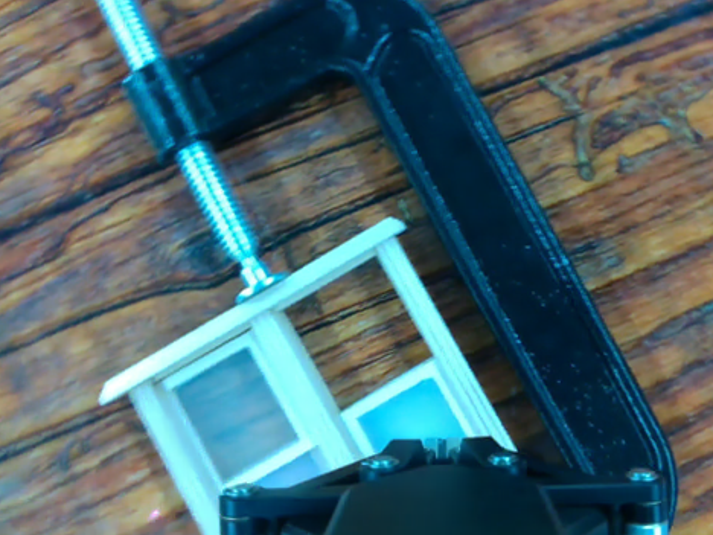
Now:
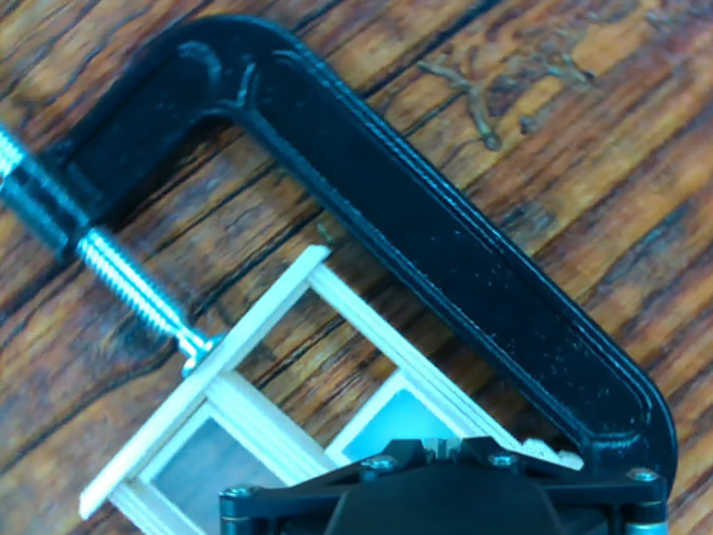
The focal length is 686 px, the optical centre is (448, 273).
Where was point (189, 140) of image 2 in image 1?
[310, 88]
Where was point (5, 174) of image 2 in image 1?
[135, 68]
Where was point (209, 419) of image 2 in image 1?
[245, 349]
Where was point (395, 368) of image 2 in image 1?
[429, 355]
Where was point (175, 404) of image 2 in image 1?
[219, 326]
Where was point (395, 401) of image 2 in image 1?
[419, 387]
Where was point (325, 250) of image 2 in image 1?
[400, 226]
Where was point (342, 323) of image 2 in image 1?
[393, 299]
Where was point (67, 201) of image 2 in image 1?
[183, 110]
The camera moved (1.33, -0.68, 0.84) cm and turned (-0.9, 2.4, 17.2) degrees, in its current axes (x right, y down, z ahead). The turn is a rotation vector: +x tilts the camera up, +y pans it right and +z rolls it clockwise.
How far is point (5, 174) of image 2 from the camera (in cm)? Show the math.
Same point in image 1: (135, 68)
Lens distortion: small
With the camera's turn undone = (135, 68) rotated by (0.9, -2.4, -17.2) degrees = (49, 161)
Shift in x = 49 - 5 = 44 px
Pixels from centre = 49 - 448 = -399 px
Depth = (focal length * move right - pixels from centre * move ahead) / shift = (686 * 1.33 - (-399) * 0.84) / 44 = (912.38 - (-335.16)) / 44 = 1247.54 / 44 = 28.4 cm
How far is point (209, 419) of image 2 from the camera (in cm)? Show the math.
Same point in image 1: (245, 349)
Lens distortion: small
With the camera's turn undone = (245, 349) rotated by (0.9, -2.4, -17.2) degrees = (245, 401)
Shift in x = 245 - 209 = 36 px
Pixels from centre = 245 - 448 = -203 px
Depth = (focal length * move right - pixels from centre * move ahead) / shift = (686 * 1.33 - (-203) * 0.84) / 36 = (912.38 - (-170.52)) / 36 = 1082.9 / 36 = 30.1 cm
